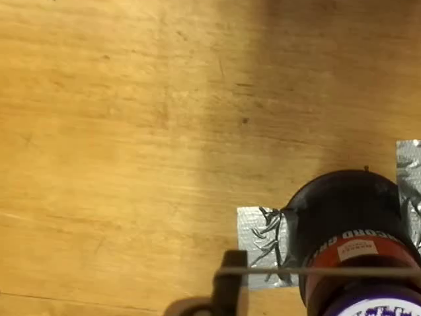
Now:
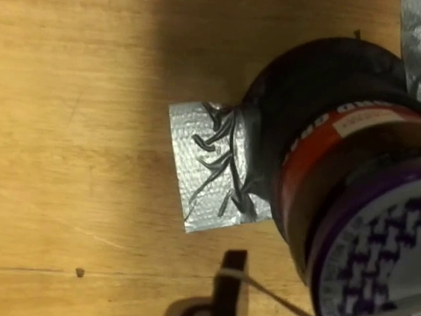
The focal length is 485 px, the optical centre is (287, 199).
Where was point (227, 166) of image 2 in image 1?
[273, 249]
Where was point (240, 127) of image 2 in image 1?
[283, 225]
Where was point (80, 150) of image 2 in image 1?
[177, 234]
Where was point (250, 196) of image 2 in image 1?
[287, 269]
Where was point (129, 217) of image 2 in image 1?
[204, 278]
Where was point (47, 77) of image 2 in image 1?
[161, 189]
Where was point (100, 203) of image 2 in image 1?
[187, 268]
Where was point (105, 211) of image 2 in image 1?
[189, 273]
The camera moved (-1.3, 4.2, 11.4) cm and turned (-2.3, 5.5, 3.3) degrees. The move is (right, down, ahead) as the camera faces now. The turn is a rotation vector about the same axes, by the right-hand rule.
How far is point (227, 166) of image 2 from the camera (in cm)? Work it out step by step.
Match in image 1: (273, 249)
Lens distortion: small
Corrected for the turn = (273, 249) rotated by (2.3, -5.5, -3.3) degrees = (229, 232)
Parallax in y = 232 - 166 = 66 px
Pixels from centre = 232 - 199 = 33 px
Depth = (focal length × move down - pixels from centre × move ahead) / parallax = (485 × 4.2 - 33 × 11.4) / 66 = (2037 - 376.2) / 66 = 1660.8 / 66 = 25.2 cm
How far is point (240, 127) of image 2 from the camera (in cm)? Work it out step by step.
Match in image 1: (283, 225)
Lens distortion: small
Corrected for the turn = (283, 225) rotated by (2.3, -5.5, -3.3) degrees = (237, 207)
Parallax in y = 207 - 127 = 80 px
Pixels from centre = 207 - 199 = 8 px
Depth = (focal length × move down - pixels from centre × move ahead) / parallax = (485 × 4.2 - 8 × 11.4) / 80 = (2037 - 91.2) / 80 = 1945.8 / 80 = 24.3 cm
